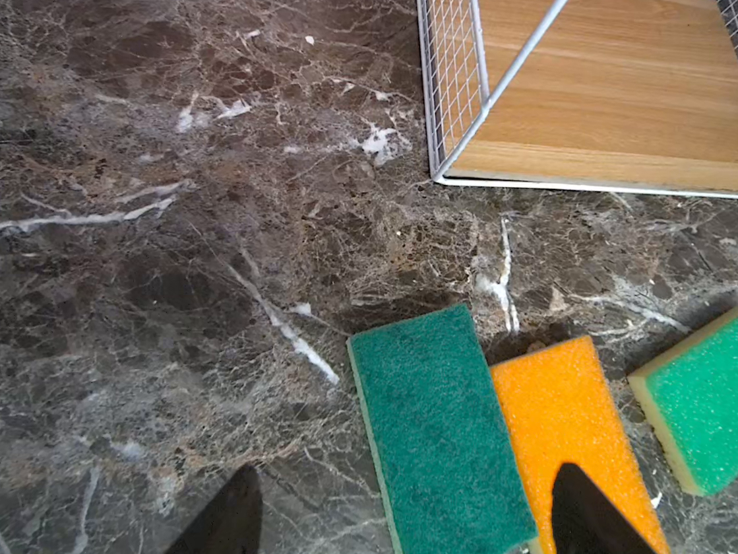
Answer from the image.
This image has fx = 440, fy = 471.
Operator: To line the table green sponge at (721, 391) up horizontally with the dark green sponge at (458, 510) in the image, which way should it not slide, right or left?
Robot: right
Operator: If the table green sponge at (721, 391) should be pushed away from the dark green sponge at (458, 510), do the fingers go on its left or right side in the camera image?
Robot: left
